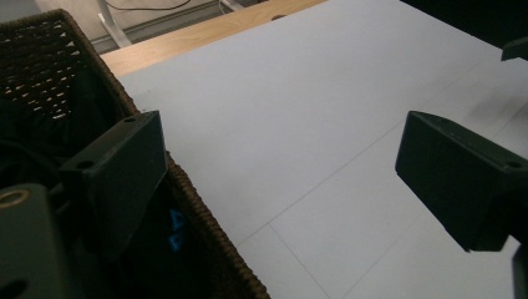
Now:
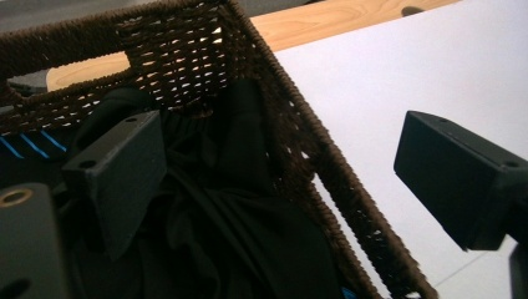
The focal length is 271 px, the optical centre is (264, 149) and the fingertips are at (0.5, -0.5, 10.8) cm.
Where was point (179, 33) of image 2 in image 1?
[32, 48]
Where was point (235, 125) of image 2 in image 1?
[77, 104]
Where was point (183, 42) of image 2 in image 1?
[40, 56]
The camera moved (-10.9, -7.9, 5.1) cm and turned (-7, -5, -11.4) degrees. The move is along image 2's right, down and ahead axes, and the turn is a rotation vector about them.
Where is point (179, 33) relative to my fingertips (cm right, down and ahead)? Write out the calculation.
In image 1: (32, 48)
Lens distortion: small
Corrected for the turn = (32, 48) rotated by (7, 5, 11.4) degrees = (84, -26)
Parallax in x = 84 - 179 = -95 px
Pixels from centre = 84 - 264 = -180 px
Depth = (focal length * move right - pixels from centre * move ahead) / parallax = (271 * (-10.9) - (-180) * 5.1) / (-95) = (-2953.9 - (-918)) / (-95) = -2035.9 / (-95) = 21.4 cm
Right of the camera = (x - centre x) * depth / focal length = (179 - 264) * 21.4 / 271 = -6.7 cm
Down from the camera = (y - centre y) * depth / focal length = (33 - 149) * 21.4 / 271 = -9.2 cm
From the fingertips = (right, down, depth) - fingertips = (-6.7, -9.2, 21.4) - (0.5, -0.5, 10.8) = (-7.2, -8.7, 10.6) cm
If I closed now, would that point be between the fingertips? no
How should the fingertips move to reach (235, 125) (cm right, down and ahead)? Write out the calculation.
In image 1: (77, 104)
Lens distortion: small
Corrected for the turn = (77, 104) rotated by (7, 5, 11.4) degrees = (119, 39)
Parallax in x = 119 - 235 = -116 px
Pixels from centre = 119 - 264 = -145 px
Depth = (focal length * move right - pixels from centre * move ahead) / parallax = (271 * (-10.9) - (-145) * 5.1) / (-116) = (-2953.9 - (-739.5)) / (-116) = -2214.4 / (-116) = 19.1 cm
Right of the camera = (x - centre x) * depth / focal length = (235 - 264) * 19.1 / 271 = -2.0 cm
Down from the camera = (y - centre y) * depth / focal length = (125 - 149) * 19.1 / 271 = -1.7 cm
From the fingertips = (right, down, depth) - fingertips = (-2.0, -1.7, 19.1) - (0.5, -0.5, 10.8) = (-2.5, -1.2, 8.3) cm
If I closed now, would that point be between the fingertips? no
